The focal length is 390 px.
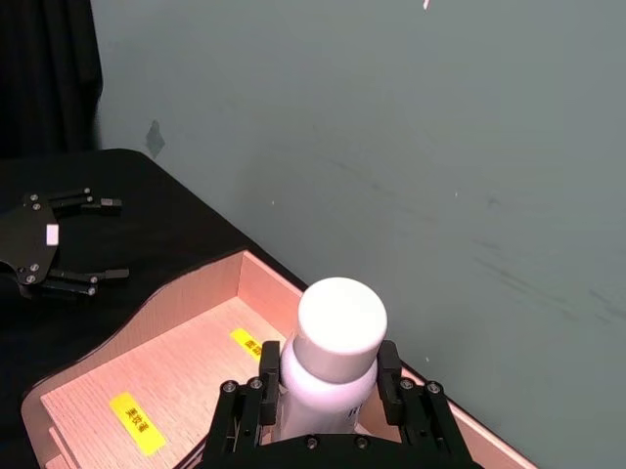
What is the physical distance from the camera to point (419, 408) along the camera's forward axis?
0.132 meters

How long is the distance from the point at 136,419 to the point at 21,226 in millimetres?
182

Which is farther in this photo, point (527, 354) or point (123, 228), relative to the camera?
point (123, 228)

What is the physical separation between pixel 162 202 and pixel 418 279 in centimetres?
44.1

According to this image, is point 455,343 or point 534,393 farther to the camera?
point 455,343

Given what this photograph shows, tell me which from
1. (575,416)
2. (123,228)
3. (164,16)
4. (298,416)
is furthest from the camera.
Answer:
(164,16)

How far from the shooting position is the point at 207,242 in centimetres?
58.2

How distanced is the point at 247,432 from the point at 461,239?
324mm

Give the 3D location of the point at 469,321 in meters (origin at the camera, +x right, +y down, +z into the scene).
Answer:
(0.167, 0.092, 0.406)

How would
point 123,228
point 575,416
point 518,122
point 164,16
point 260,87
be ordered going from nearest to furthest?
1. point 518,122
2. point 575,416
3. point 260,87
4. point 123,228
5. point 164,16

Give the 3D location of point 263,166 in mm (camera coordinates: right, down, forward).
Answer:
(-68, -99, 557)

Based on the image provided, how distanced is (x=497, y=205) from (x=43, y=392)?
38.9cm

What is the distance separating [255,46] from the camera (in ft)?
1.653

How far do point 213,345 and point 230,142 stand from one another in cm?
36.2

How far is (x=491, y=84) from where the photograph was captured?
13.03 inches

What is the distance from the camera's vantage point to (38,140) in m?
0.832

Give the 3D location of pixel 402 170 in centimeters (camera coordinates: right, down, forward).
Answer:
(9.8, -6.9, 41.0)

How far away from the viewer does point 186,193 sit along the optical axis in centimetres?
68.9

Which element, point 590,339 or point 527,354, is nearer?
point 590,339

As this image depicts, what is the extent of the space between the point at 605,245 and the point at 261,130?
1.362ft

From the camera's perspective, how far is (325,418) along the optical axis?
0.143 m

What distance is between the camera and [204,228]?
24.09 inches

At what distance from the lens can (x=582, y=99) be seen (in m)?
0.291
